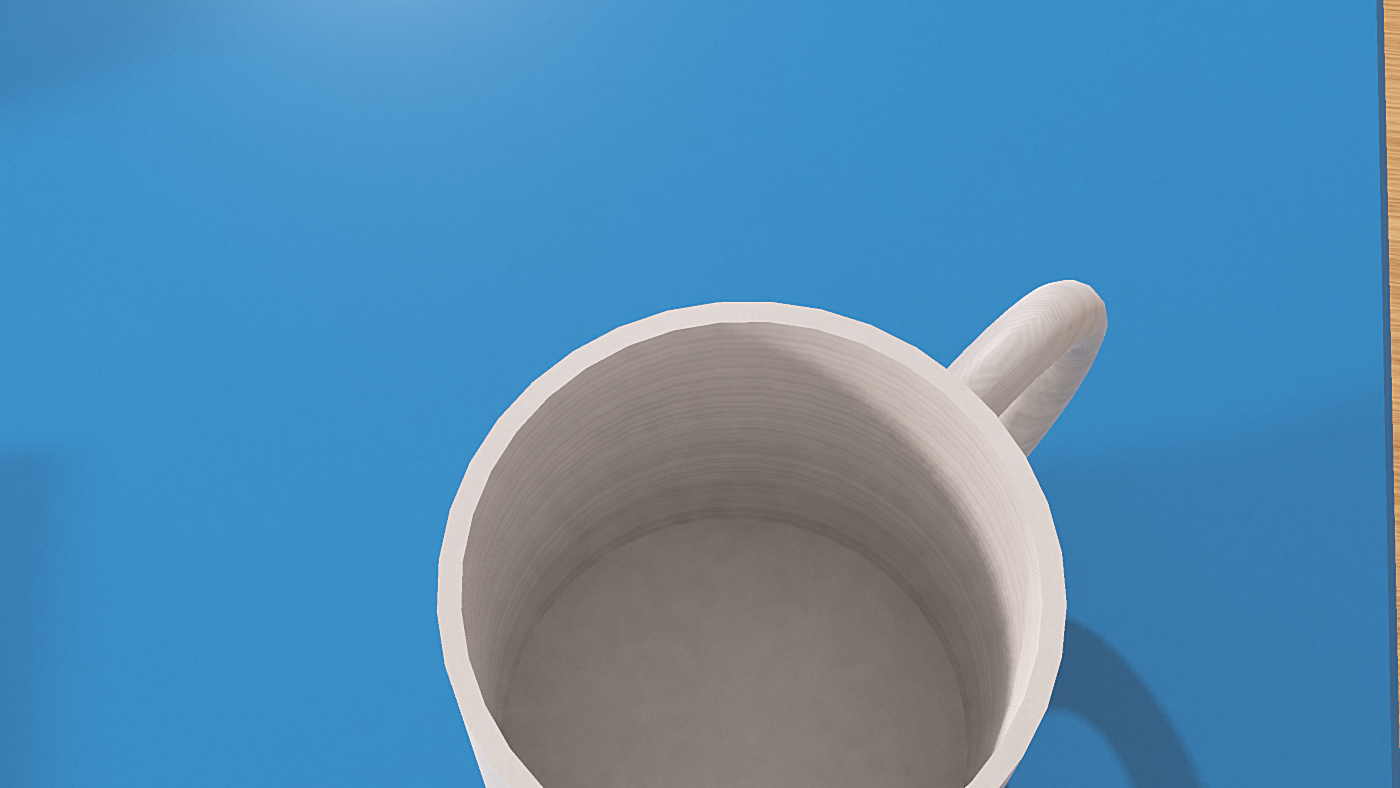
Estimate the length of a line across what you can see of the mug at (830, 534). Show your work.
Actual size ≈ 7.7 cm
Opposite edges: (445, 534), (1056, 534)
Size in the image = 1056 − 445 = 611 px
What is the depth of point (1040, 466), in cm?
35.4
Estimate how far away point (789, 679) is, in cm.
33.4
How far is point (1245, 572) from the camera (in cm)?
34.6
